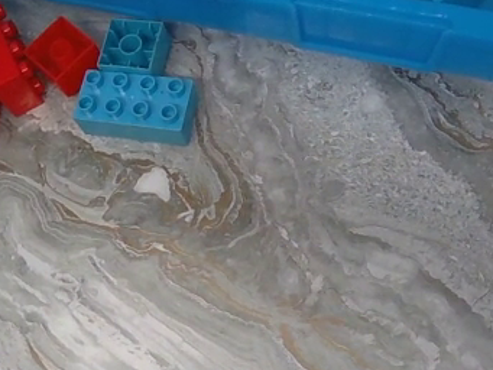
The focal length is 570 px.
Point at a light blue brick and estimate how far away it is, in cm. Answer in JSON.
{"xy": [127, 106], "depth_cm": 31.0}
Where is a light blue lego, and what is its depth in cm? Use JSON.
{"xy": [138, 45], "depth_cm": 32.2}
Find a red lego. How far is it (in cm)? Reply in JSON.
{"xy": [12, 80], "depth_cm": 31.3}
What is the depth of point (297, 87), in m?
0.319
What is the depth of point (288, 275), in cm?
28.9
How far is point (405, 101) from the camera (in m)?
0.306
